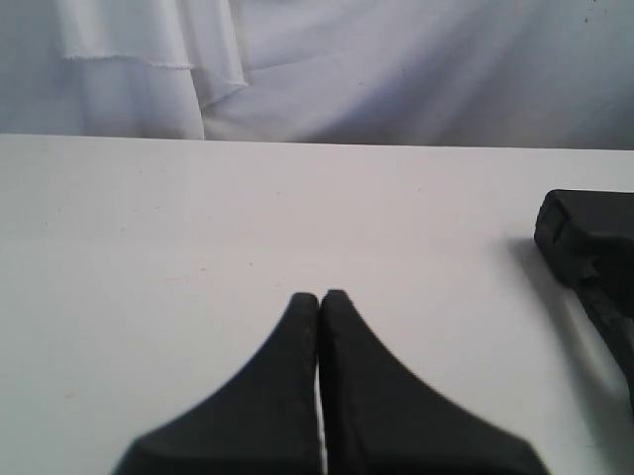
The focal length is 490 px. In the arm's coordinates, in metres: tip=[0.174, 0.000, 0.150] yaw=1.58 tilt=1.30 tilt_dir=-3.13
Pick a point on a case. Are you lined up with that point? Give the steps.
Case: at (592, 238)
Spot straight below the gripper: below the picture
Gap right in the picture ≈ 0.217 m
Gap up in the picture ≈ 0.224 m
Picture right, in the arm's axes = (cos(yaw), sin(yaw)) = (cos(1.58), sin(1.58)) = (-0.009, 1.000)
Picture up, in the arm's axes = (-sin(yaw), cos(yaw)) = (-1.000, -0.009)
Move = gap right * picture right + gap up * picture up = 0.217 * (-0.009, 1.000) + 0.224 * (-1.000, -0.009) = (-0.226, 0.215) m
Goal = tip + move = (0.174, 0.000) + (-0.226, 0.215) = (-0.052, 0.215) m
Distance to move = sqrt((-0.226)^2 + 0.215^2) = 0.312 m
Lined up (within 0.02 m)? 0.312 >= 0.02, so no
